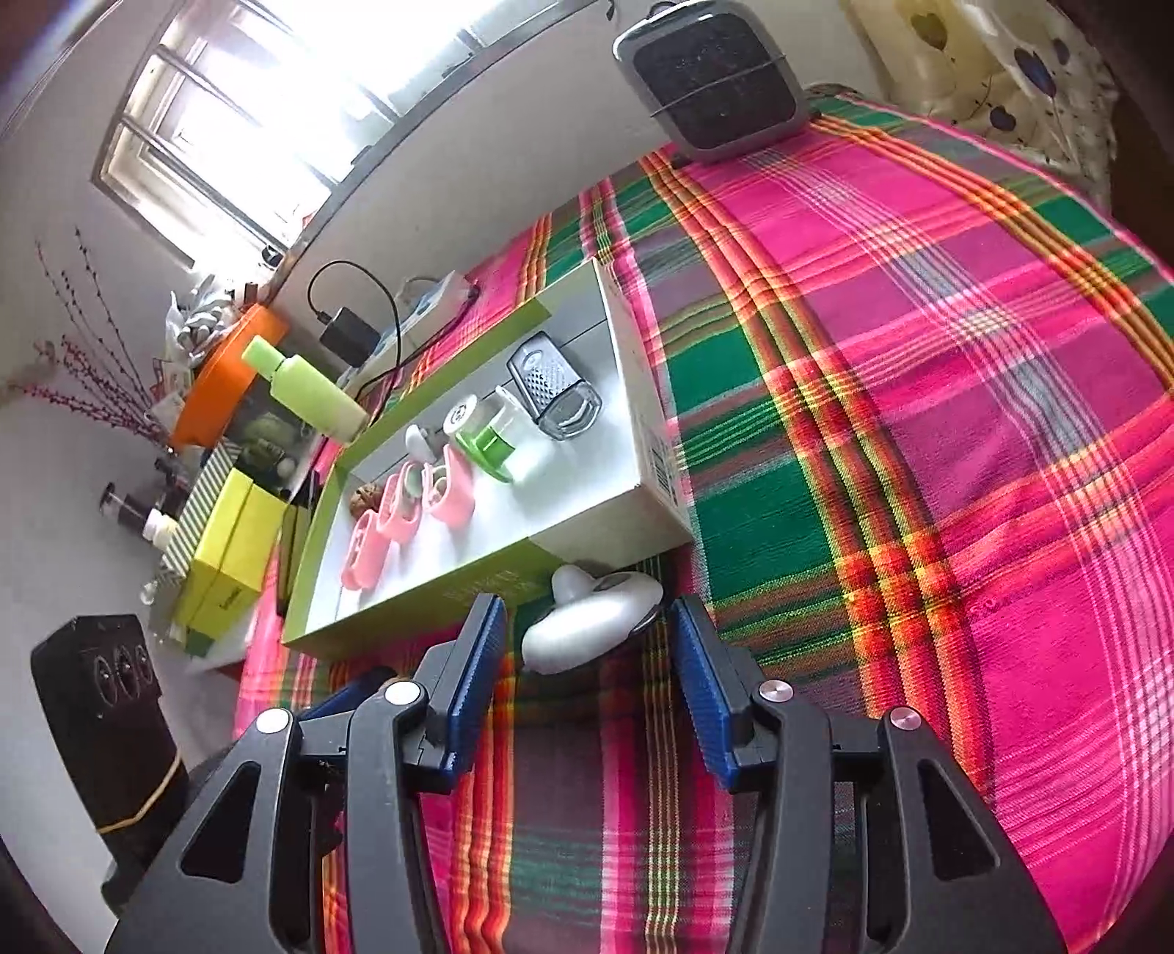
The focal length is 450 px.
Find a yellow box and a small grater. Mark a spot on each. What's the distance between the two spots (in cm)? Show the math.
Yellow box: at (226, 577), depth ≈ 40.3 cm
Small grater: at (564, 405), depth ≈ 18.2 cm
Gap across the image ≈ 43.6 cm
Depth gap = 40.3 - 18.2 = 22.1 cm
Distance = sqrt(gap across the image^2 + depth gap^2) = sqrt(43.6^2 + 22.1^2) = 48.9 cm
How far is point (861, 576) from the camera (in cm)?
9.9
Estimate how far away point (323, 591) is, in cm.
25.6
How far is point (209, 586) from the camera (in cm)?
41.0
